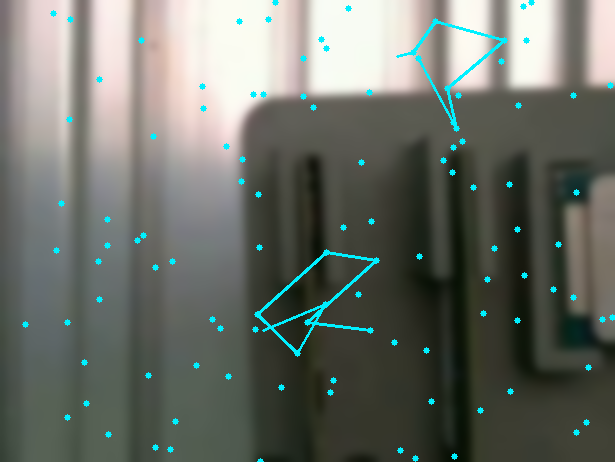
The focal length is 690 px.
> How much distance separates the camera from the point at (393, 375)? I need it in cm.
Around 18.8 cm
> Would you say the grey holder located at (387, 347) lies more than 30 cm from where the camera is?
No
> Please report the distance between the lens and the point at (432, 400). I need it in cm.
Around 18.8 cm
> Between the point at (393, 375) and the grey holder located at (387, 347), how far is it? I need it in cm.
Around 0.8 cm
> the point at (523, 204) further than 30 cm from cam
No
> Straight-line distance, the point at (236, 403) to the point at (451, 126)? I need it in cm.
Around 9.7 cm
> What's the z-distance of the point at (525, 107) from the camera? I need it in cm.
Around 19.2 cm
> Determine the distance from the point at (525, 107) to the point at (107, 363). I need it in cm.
Around 13.6 cm
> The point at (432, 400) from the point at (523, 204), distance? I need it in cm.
Around 5.8 cm
